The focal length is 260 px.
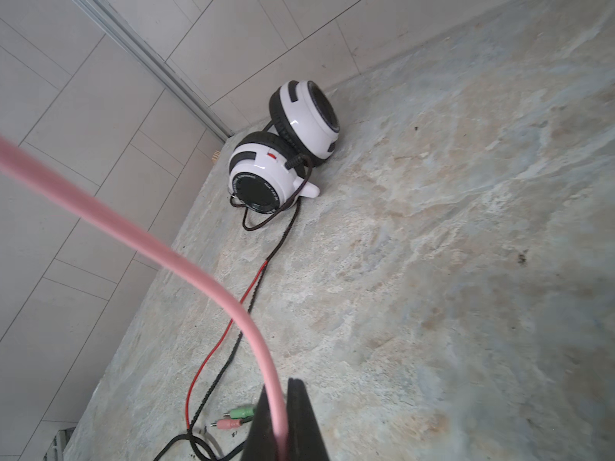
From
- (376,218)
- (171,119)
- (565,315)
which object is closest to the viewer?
(565,315)

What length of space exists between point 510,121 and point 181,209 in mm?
636

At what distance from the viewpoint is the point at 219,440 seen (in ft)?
0.799

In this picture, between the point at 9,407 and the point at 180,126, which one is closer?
the point at 9,407

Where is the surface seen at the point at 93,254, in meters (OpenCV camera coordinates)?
(-0.453, 0.046, 0.505)

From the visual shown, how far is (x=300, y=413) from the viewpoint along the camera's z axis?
0.234 ft

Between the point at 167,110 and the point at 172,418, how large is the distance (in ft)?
1.996

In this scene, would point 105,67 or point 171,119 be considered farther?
point 171,119

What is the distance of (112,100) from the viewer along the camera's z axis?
53.5 centimetres

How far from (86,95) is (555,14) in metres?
0.713

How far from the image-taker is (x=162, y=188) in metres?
0.608

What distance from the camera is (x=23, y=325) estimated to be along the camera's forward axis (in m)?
0.424

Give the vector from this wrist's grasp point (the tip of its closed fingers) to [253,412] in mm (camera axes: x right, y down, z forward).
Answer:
(-40, 101, 136)

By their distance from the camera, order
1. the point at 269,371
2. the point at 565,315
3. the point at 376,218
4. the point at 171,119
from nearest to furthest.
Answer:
the point at 269,371 < the point at 565,315 < the point at 376,218 < the point at 171,119

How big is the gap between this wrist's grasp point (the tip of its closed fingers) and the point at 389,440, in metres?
0.128

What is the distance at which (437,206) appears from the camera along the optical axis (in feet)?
0.779

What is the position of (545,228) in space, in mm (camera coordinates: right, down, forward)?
(155, -1, 187)

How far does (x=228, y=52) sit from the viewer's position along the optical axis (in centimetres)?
51.3

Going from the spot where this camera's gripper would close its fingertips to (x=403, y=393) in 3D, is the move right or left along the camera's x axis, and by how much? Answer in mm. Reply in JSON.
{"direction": "right", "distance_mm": 76}

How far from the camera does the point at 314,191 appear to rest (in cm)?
32.4

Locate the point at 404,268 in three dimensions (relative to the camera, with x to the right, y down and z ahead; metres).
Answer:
(0.080, 0.032, 0.226)

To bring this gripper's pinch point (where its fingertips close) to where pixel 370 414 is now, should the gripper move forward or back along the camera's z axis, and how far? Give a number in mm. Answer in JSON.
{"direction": "forward", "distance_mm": 94}

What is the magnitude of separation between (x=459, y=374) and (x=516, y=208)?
118 millimetres

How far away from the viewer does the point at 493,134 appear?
0.243 meters

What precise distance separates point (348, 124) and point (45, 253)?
591 mm

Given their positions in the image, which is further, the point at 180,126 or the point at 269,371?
the point at 180,126

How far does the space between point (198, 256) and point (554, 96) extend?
47.9 centimetres
